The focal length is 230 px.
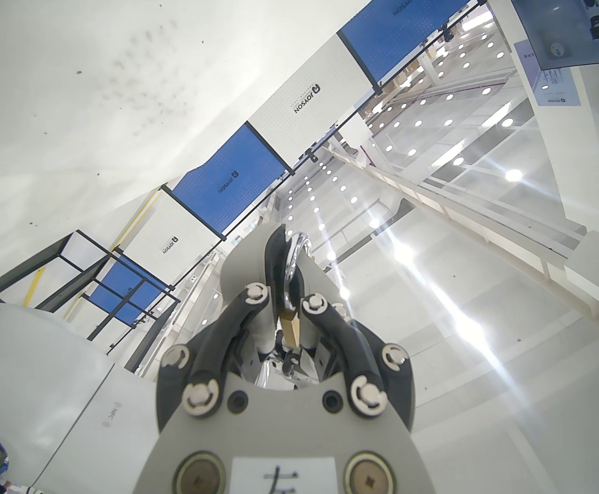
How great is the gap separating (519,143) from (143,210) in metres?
10.80

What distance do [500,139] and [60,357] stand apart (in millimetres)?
11371

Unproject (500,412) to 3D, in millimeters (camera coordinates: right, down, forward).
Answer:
(5619, 4458, 5448)

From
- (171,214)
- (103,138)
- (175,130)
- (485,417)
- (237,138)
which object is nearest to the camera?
(103,138)

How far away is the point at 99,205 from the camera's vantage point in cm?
26.8

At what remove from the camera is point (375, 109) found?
36.123 feet

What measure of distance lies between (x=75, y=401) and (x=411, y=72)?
14139 millimetres

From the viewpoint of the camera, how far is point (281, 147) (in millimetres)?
2954

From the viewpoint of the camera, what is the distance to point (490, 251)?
6633 mm

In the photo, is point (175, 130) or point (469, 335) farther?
point (469, 335)

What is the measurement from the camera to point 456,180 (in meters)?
7.95

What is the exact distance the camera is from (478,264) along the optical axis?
7.14 metres

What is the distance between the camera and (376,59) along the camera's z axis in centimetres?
244.4

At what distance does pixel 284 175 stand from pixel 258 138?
58.0 centimetres

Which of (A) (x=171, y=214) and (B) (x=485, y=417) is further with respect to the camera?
(B) (x=485, y=417)

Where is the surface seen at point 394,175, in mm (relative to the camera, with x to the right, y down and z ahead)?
(4446, -3113, 9535)

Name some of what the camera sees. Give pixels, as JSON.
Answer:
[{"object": "silver shackle", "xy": [294, 254]}]

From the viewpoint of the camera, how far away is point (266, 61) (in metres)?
0.30
